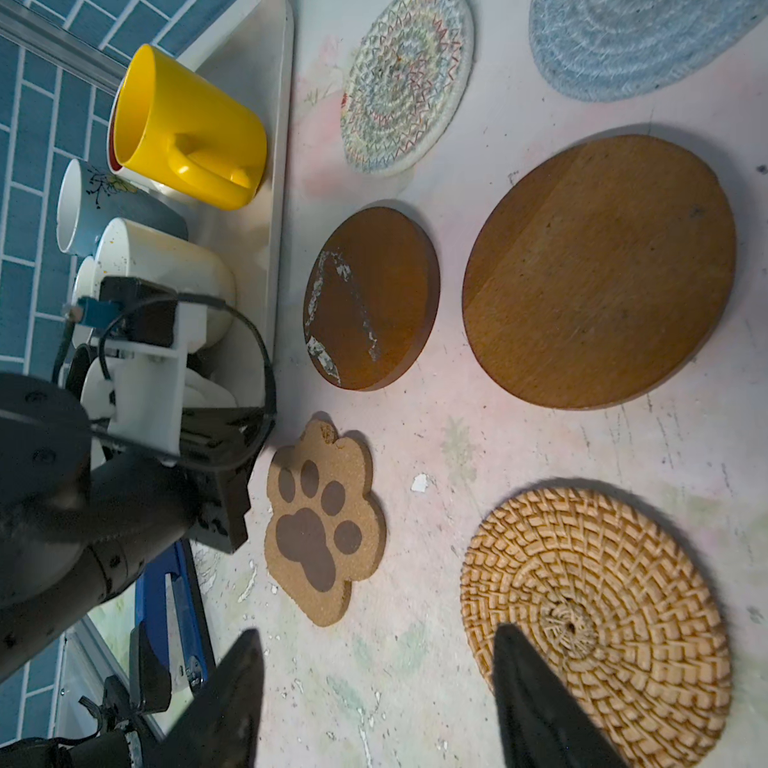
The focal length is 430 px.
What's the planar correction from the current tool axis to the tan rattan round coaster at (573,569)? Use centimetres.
Right 8.9 centimetres; down 5.8 centimetres.

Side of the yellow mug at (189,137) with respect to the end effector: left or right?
Left.

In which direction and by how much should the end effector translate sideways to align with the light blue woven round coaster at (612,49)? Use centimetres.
Right 10.8 centimetres.

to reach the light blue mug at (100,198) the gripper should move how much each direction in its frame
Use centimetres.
Left 21.8 centimetres; up 6.7 centimetres; forward 32.6 centimetres.

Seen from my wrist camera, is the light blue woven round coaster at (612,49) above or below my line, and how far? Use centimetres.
Up 13.1 centimetres.

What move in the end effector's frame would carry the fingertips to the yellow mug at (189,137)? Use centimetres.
Left 13.1 centimetres; up 10.6 centimetres; forward 30.7 centimetres.

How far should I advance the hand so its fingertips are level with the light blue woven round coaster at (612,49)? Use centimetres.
About 17.3 centimetres.

